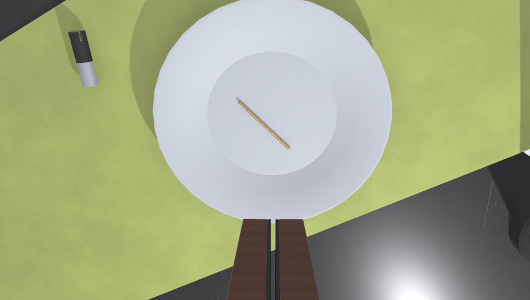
### I need the approach-axis distance from the fingertips to the battery.
26.8 centimeters

### I need to point straight at the battery. How much left/right, how much up/down?
Left by 17.2 centimeters, then up by 0.1 centimeters

### How far does the hand have to reach forward to get level with the plate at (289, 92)?
27.6 centimeters

### How far do the arm's fingertips sit from the driver bit?
28.1 centimeters

